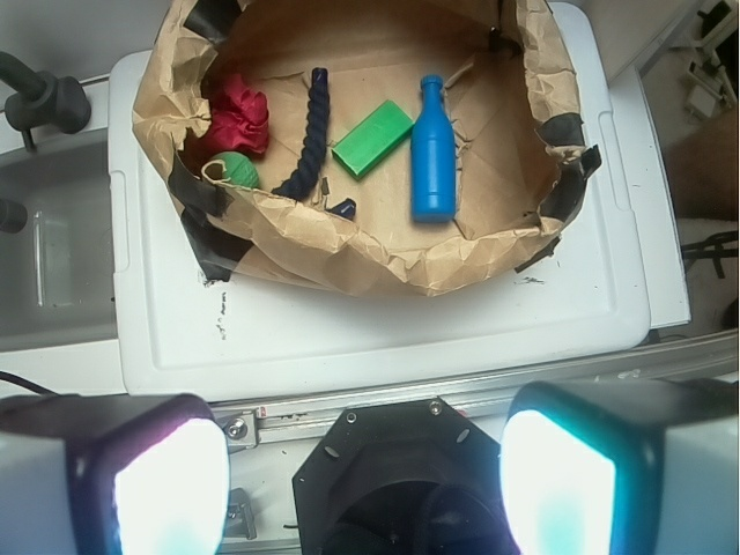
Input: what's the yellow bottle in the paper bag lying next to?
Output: bottle is blue, it's next to the green block
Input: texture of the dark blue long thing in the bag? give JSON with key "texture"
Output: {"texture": "twisted, rope-like"}
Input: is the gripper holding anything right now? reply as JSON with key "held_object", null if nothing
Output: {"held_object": null}
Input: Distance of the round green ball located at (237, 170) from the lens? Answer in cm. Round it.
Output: 26 cm.
